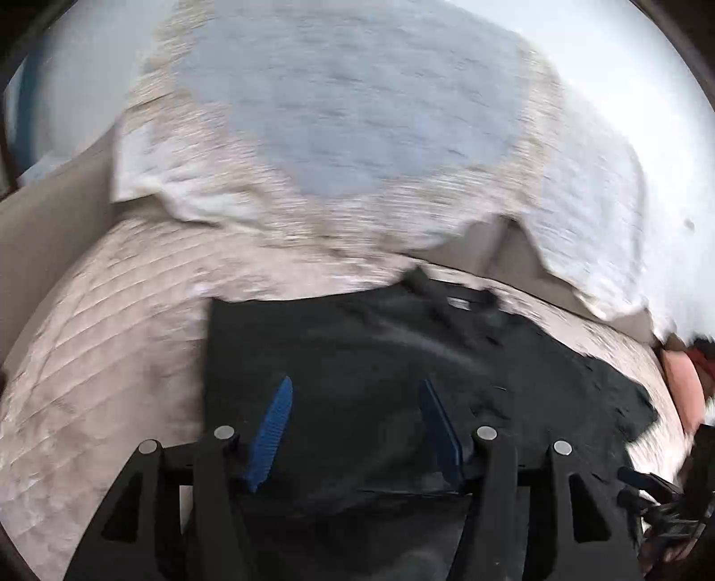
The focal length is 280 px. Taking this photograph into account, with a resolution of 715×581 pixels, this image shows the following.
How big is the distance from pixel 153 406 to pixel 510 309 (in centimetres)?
53.1

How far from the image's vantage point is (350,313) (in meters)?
0.28

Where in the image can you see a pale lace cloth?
(111, 348)

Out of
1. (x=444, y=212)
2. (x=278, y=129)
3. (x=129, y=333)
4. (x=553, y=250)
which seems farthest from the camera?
(x=553, y=250)

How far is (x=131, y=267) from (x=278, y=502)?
0.975ft

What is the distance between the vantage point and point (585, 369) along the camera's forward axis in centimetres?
35.2

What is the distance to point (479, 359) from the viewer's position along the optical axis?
0.988 feet

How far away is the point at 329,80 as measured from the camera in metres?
0.27

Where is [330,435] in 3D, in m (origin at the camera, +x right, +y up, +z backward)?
(-0.017, -0.090, -0.178)

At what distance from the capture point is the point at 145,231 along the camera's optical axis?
0.30m

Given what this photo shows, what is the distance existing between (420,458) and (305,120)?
390 millimetres

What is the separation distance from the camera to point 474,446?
2.76 inches

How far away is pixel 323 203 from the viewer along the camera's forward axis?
1.125 feet

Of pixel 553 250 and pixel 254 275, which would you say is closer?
pixel 254 275

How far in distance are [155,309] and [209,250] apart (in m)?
0.11

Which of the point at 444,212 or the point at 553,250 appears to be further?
the point at 553,250

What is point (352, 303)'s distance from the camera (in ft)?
0.97

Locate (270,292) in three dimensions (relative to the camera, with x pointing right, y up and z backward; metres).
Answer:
(-0.091, 0.016, -0.294)
